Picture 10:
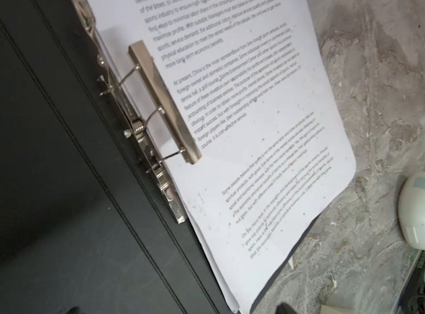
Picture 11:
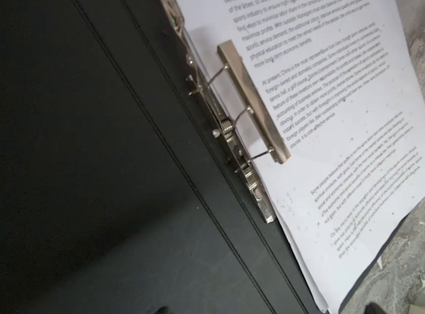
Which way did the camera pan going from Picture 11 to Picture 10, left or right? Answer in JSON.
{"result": "right"}
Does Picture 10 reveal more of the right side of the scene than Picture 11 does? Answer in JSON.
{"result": "yes"}
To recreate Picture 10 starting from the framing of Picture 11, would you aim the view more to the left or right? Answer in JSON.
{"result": "right"}
